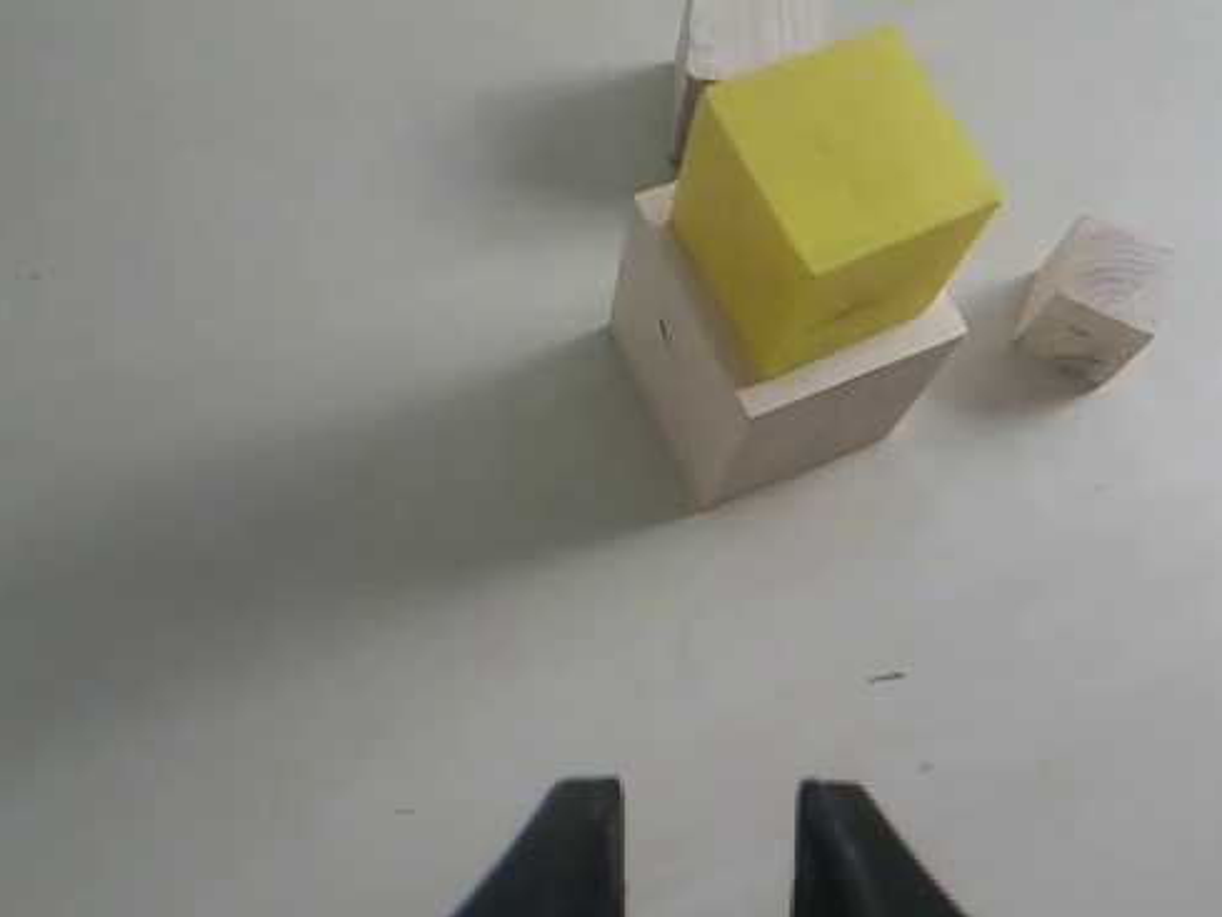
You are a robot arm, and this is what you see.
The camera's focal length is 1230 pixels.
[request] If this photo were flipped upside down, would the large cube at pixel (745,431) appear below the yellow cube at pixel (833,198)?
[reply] no
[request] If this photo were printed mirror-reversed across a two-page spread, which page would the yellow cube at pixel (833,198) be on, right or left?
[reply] left
